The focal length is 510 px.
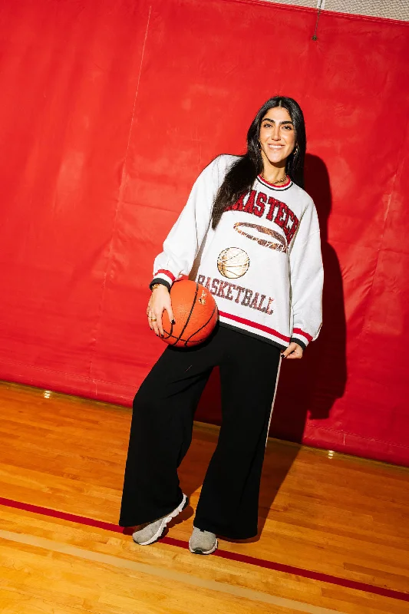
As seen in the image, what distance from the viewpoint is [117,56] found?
3.07 m

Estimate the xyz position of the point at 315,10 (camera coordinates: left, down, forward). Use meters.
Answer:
(-0.64, -1.70, 2.95)

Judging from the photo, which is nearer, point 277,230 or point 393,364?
point 277,230

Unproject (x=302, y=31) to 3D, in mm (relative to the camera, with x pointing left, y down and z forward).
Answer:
(-566, -1586, 2967)

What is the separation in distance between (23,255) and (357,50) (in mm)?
2340

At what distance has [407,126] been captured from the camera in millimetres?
2943

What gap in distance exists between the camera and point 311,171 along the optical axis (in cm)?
302

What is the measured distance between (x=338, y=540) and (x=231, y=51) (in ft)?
8.71

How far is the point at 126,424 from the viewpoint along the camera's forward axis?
3.06 meters

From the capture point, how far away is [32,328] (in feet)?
10.8

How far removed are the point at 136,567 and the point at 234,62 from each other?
2670 mm

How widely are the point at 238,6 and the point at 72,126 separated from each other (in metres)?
1.20

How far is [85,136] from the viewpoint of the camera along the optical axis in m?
3.13

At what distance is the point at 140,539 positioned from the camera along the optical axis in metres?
1.89

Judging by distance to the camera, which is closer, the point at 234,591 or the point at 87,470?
the point at 234,591

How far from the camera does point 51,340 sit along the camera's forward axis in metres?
3.28

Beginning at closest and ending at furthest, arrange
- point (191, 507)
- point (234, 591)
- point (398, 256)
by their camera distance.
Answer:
point (234, 591) → point (191, 507) → point (398, 256)

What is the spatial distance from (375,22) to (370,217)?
3.60 ft

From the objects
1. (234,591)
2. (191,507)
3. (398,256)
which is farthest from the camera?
(398,256)

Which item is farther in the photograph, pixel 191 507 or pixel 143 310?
pixel 143 310

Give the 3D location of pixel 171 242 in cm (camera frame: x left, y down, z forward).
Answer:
(12, -22, 180)

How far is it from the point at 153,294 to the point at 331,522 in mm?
1403

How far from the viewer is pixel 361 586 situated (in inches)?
75.5
